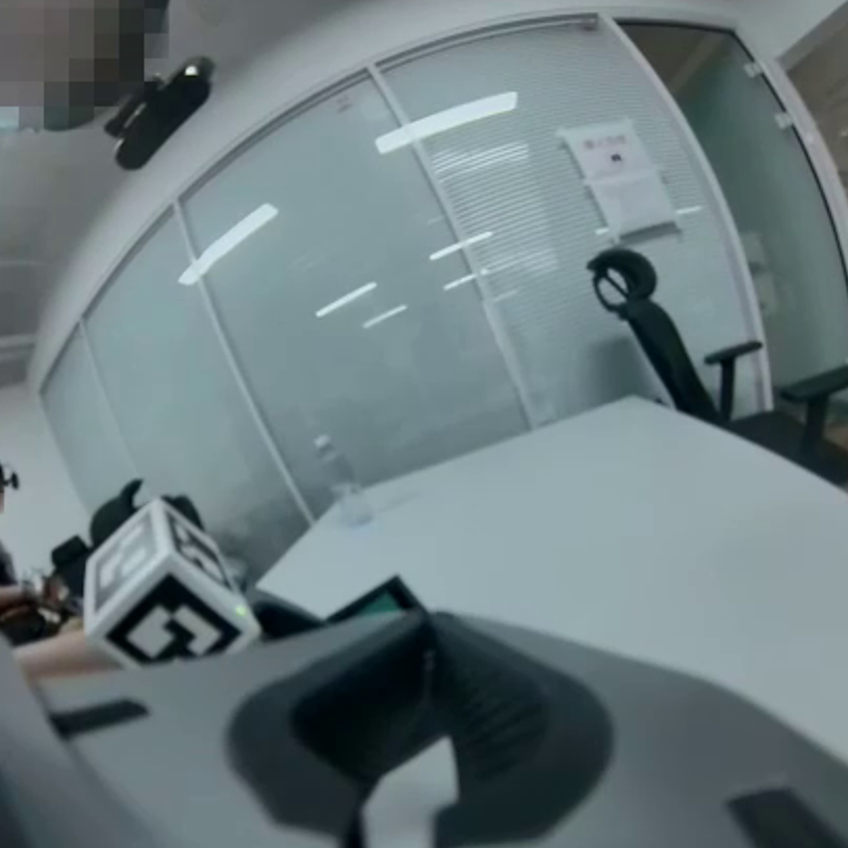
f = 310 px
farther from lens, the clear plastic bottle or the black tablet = the clear plastic bottle
